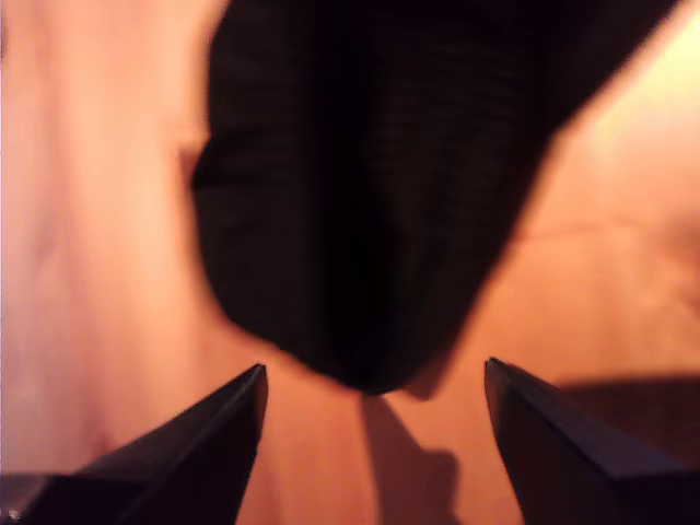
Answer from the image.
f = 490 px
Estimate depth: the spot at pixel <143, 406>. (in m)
Roughly 0.278 meters
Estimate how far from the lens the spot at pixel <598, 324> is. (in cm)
Roughly 13.1 centimeters
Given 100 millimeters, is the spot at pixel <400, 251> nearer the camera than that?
No
